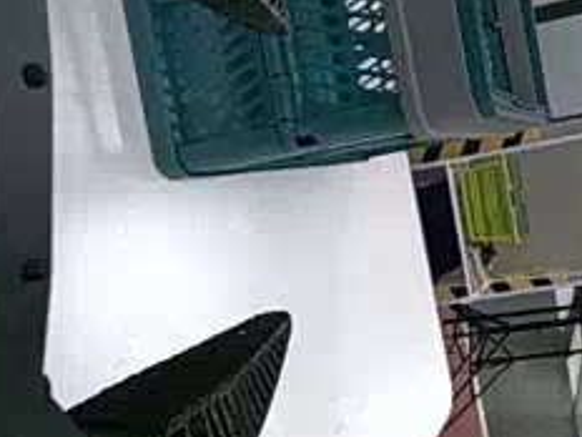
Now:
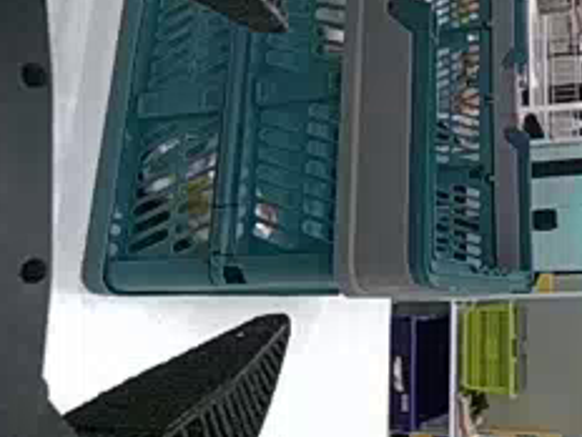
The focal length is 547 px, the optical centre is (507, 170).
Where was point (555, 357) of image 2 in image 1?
[551, 201]
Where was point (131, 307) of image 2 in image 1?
[203, 189]
